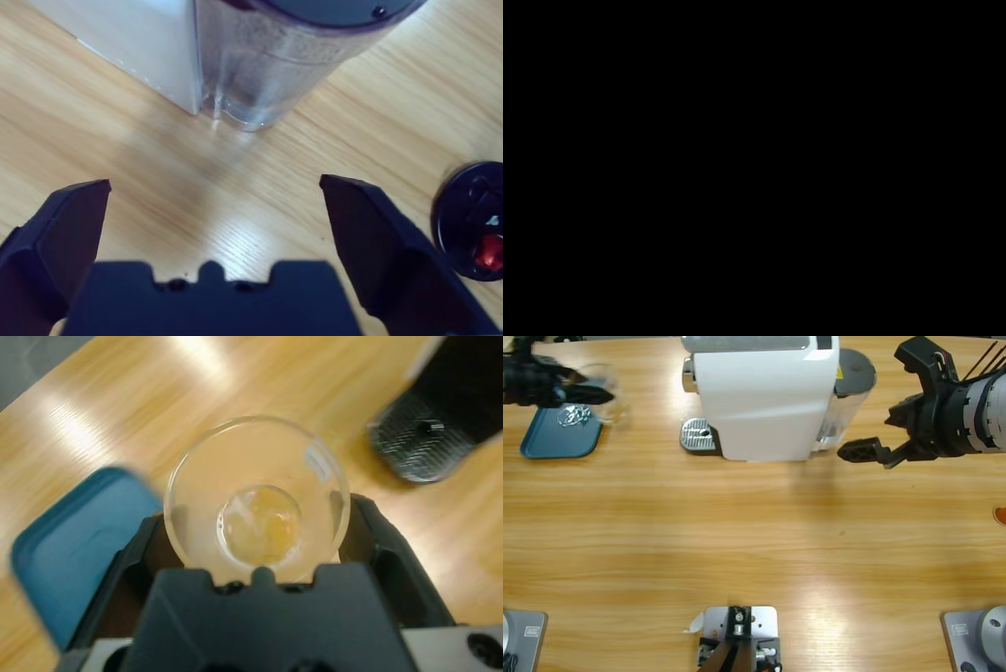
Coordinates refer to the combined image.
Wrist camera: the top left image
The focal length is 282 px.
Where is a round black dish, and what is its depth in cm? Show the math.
Position in the image: (474, 222)
Opposite edges: (468, 164), (468, 277)
Size in the image = 277 − 164 = 113 px
Physical size ≈ 10.4 cm
Depth = focal length × physical size / size in the image = 282 × 10.4 / 113 = 26.0 cm
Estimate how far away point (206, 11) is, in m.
0.107
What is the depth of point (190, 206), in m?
0.258
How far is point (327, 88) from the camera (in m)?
0.258
